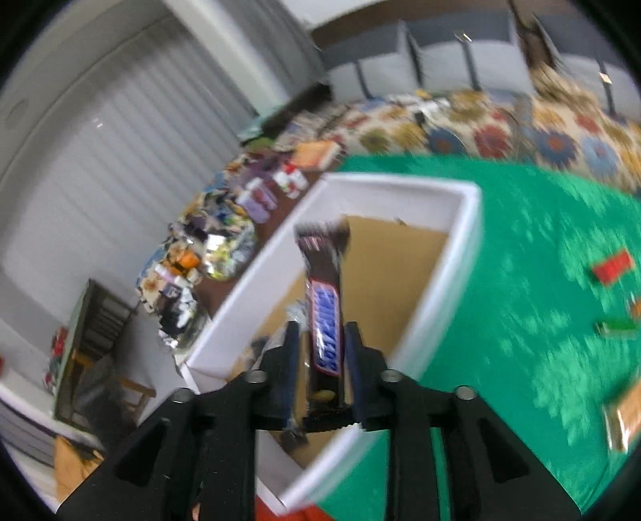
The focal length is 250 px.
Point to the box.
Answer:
(465, 256)

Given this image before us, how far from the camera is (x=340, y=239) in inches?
5.67

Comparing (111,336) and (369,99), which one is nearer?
(369,99)

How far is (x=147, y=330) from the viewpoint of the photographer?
216.9 cm

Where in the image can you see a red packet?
[612,265]

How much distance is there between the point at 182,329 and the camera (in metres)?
0.692

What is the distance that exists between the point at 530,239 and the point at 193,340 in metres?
0.917

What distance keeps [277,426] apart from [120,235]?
123.16 inches

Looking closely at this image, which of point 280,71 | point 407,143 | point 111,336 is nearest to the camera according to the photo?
point 407,143

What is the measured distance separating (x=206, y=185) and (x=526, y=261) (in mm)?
3105

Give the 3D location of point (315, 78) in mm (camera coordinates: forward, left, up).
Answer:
(1445, 15, 1375)

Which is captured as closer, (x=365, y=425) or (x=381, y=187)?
(x=365, y=425)

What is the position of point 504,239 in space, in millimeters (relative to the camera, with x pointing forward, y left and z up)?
(331, -316, 44)

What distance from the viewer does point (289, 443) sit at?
324mm

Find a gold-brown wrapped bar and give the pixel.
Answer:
[627, 413]

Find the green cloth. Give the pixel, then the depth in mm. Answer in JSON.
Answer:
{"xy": [520, 280], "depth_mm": 283}

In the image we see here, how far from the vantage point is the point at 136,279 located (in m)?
2.472

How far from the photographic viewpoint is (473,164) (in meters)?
0.451

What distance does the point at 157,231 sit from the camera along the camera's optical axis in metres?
2.499

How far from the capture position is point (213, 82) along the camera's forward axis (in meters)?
2.224

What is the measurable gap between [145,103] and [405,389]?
3.225 meters
